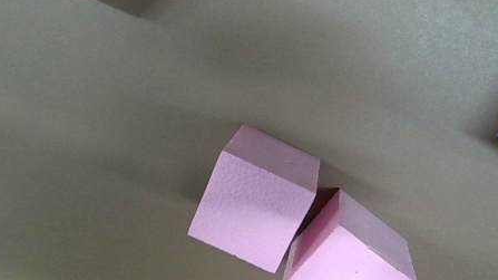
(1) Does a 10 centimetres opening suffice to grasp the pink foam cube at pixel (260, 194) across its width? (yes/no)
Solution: yes
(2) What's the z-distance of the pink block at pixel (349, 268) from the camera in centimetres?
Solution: 25.8
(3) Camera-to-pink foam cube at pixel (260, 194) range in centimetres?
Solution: 24.8
